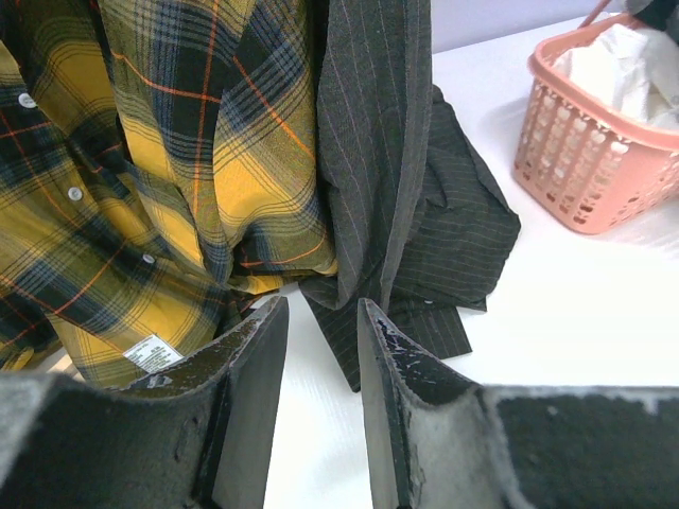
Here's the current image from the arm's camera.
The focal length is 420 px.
(1) Say which is more distant from the camera: the surface at (238, 216) or the surface at (591, 130).
Solution: The surface at (591, 130).
(2) Say which is more distant from the camera: the surface at (233, 108) or the surface at (449, 318).
Solution: The surface at (449, 318).
(3) Say which is more distant from the camera: the surface at (108, 139) or the surface at (310, 32).
Solution: The surface at (108, 139).
(4) Camera-to-surface at (419, 72) range? No need to be exact.
Solution: ~8 inches.
